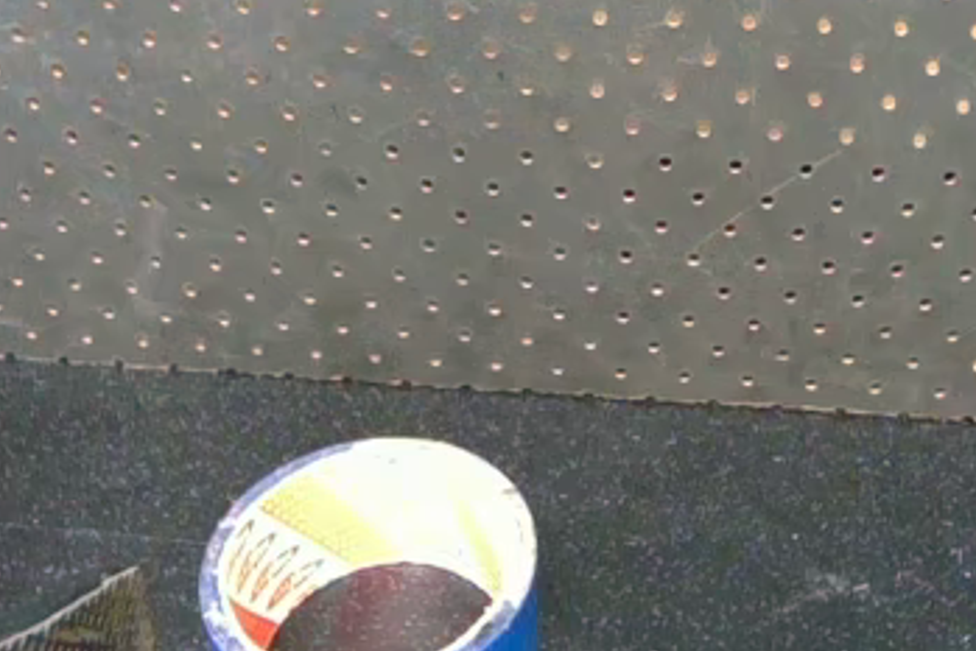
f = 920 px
Relative to the gripper, where exactly is the tape roll: left/right, above/below, ahead/behind? Left 7.0 cm / down 15.0 cm / forward 13.9 cm.
Please say if the pegboard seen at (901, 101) is on the left or right of the tool. Right.
Advance the TCP 50 cm along its approach direction: would it remain short of the pegboard? Return a boolean. False
